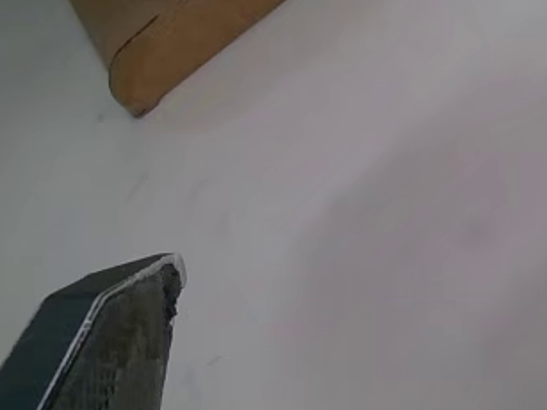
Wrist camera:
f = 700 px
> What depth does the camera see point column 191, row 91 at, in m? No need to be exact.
Approximately 0.19 meters.
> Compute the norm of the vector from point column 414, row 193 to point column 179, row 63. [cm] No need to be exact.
Approximately 7 centimeters.
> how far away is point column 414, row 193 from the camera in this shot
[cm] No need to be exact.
Approximately 14 centimeters.
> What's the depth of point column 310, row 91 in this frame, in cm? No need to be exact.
Approximately 17 centimeters.
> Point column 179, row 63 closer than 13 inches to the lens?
Yes.
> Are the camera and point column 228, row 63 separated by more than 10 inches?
No.
